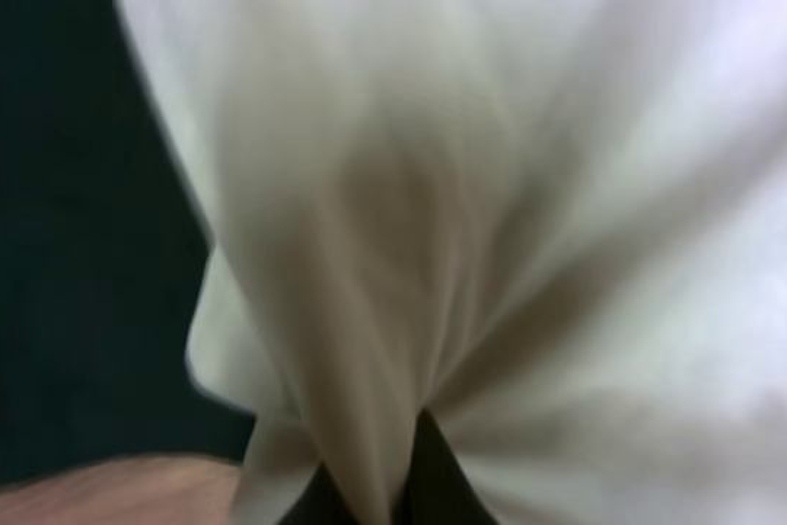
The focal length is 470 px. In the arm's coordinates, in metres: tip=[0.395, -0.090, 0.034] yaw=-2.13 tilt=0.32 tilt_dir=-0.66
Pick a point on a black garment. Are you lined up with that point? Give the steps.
Black garment: pixel (69, 253)
Spot straight below the gripper: (383, 367)
Gap right in the picture: about -0.082 m
Gap up in the picture: about 0.033 m
Picture right, in the arm's axes = (cos(yaw), sin(yaw)) = (cos(-2.13), sin(-2.13)) = (-0.531, -0.848)
Picture up, in the arm's axes = (-sin(yaw), cos(yaw)) = (0.848, -0.531)
Move = gap right * picture right + gap up * picture up = -0.082 * (-0.531, -0.848) + 0.033 * (0.848, -0.531) = (0.072, 0.052) m
Target = tip + move = (0.395, -0.090) + (0.072, 0.052) = (0.467, -0.038) m
Distance to move = sqrt(0.072^2 + 0.052^2) = 0.089 m
Lined up (within 0.02 m)? 0.089 >= 0.02, so no
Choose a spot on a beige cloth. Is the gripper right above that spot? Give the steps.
Beige cloth: pixel (526, 187)
Spot straight below the gripper: (383, 367)
Gap right in the picture: about 0.039 m
Gap up in the picture: about 0.051 m
Picture right, in the arm's axes = (cos(yaw), sin(yaw)) = (cos(-2.13), sin(-2.13)) = (-0.531, -0.848)
Picture up, in the arm's axes = (-sin(yaw), cos(yaw)) = (0.848, -0.531)
Move = gap right * picture right + gap up * picture up = 0.039 * (-0.531, -0.848) + 0.051 * (0.848, -0.531) = (0.023, -0.060) m
Target = tip + move = (0.395, -0.090) + (0.023, -0.060) = (0.418, -0.150) m
Distance to move = sqrt(0.023^2 + (-0.060)^2) = 0.064 m
Lined up (within 0.02 m)? 0.064 >= 0.02, so no
